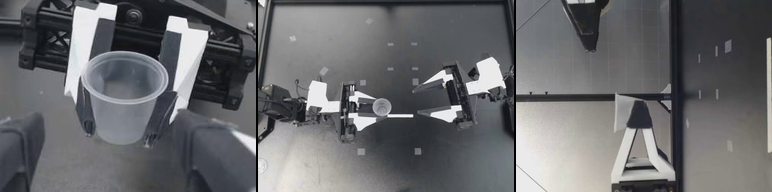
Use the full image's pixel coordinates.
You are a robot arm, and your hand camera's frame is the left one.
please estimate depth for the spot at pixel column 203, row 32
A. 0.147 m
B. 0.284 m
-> B
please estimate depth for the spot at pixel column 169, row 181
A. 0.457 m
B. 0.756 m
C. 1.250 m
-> A
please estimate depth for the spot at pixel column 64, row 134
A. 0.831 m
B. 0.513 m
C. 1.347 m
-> B
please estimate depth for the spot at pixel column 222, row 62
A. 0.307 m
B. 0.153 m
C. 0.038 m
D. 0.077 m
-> A
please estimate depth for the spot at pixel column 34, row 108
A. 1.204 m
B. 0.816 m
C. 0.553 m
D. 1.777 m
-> C
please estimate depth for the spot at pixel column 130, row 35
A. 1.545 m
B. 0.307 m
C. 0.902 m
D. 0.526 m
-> B
